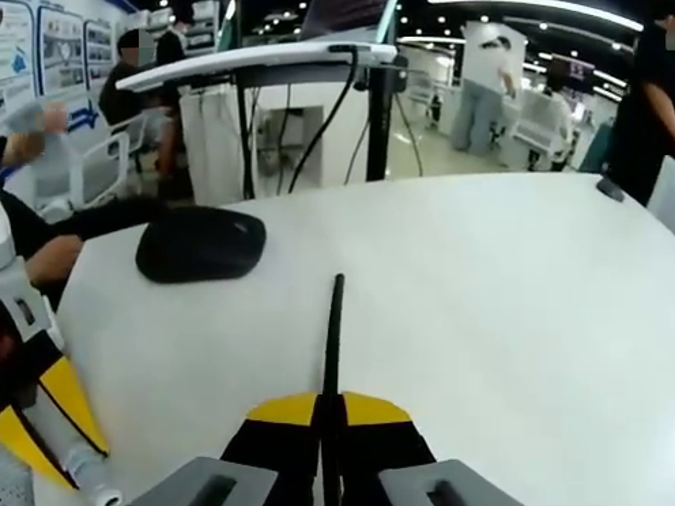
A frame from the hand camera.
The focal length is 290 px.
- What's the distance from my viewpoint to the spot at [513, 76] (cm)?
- It's 251.8 centimetres away.
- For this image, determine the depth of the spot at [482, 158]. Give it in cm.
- About 315.0 centimetres.
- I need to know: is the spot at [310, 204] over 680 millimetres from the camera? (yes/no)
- no
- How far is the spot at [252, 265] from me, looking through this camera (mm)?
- The camera is 189 millimetres from the spot at [252, 265].
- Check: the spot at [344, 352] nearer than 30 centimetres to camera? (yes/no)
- yes
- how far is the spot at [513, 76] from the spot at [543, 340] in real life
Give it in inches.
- 149.9 inches or so.
